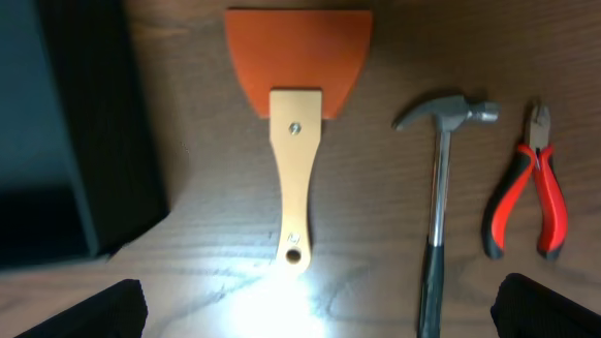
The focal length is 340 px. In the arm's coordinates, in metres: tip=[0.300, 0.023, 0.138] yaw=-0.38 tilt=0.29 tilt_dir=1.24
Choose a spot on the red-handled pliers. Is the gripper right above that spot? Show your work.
Red-handled pliers: at (532, 161)
Going straight down, the gripper lands at: (305, 206)
Error right in the picture ≈ 0.154 m
Error up in the picture ≈ 0.032 m
Picture right, in the arm's axes = (cos(yaw), sin(yaw)) = (cos(-0.38), sin(-0.38)) = (0.929, -0.371)
Picture up, in the arm's axes = (-sin(yaw), cos(yaw)) = (0.371, 0.929)
Move = error right * picture right + error up * picture up = 0.154 * (0.929, -0.371) + 0.032 * (0.371, 0.929) = (0.155, -0.027) m
Goal = tip + move = (0.300, 0.023) + (0.155, -0.027) = (0.455, -0.004) m
Length of the move = sqrt(0.155^2 + (-0.027)^2) = 0.157 m
Lined up (within 0.02 m)? 0.157 >= 0.02, so no
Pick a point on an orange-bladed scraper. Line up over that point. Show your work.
Orange-bladed scraper: at (297, 48)
Going straight down, the gripper lands at: (305, 206)
Error right in the picture ≈ -0.005 m
Error up in the picture ≈ 0.107 m
Picture right, in the arm's axes = (cos(yaw), sin(yaw)) = (cos(-0.38), sin(-0.38)) = (0.929, -0.371)
Picture up, in the arm's axes = (-sin(yaw), cos(yaw)) = (0.371, 0.929)
Move = error right * picture right + error up * picture up = -0.005 * (0.929, -0.371) + 0.107 * (0.371, 0.929) = (0.035, 0.101) m
Goal = tip + move = (0.300, 0.023) + (0.035, 0.101) = (0.335, 0.124) m
Length of the move = sqrt(0.035^2 + 0.101^2) = 0.107 m
Lined up before moving (within 0.02 m)? 0.107 >= 0.02, so no
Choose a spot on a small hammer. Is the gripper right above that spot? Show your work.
Small hammer: at (451, 112)
Going straight down, the gripper lands at: (305, 206)
Error right in the picture ≈ 0.096 m
Error up in the picture ≈ 0.065 m
Picture right, in the arm's axes = (cos(yaw), sin(yaw)) = (cos(-0.38), sin(-0.38)) = (0.929, -0.371)
Picture up, in the arm's axes = (-sin(yaw), cos(yaw)) = (0.371, 0.929)
Move = error right * picture right + error up * picture up = 0.096 * (0.929, -0.371) + 0.065 * (0.371, 0.929) = (0.113, 0.025) m
Goal = tip + move = (0.300, 0.023) + (0.113, 0.025) = (0.413, 0.048) m
Length of the move = sqrt(0.113^2 + 0.025^2) = 0.116 m
Lined up (within 0.02 m)? 0.116 >= 0.02, so no
